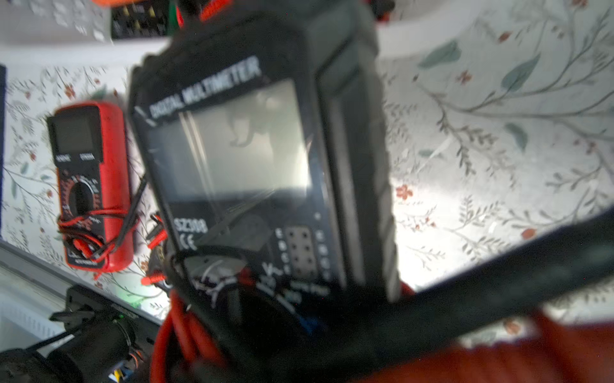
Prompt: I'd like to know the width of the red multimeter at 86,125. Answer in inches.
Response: 3 inches or so.

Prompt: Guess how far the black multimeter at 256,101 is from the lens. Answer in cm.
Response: I'd say 5 centimetres.

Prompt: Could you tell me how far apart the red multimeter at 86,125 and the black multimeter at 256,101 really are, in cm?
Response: Straight line: 31 centimetres.

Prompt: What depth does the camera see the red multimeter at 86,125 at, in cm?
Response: Estimated at 24 centimetres.

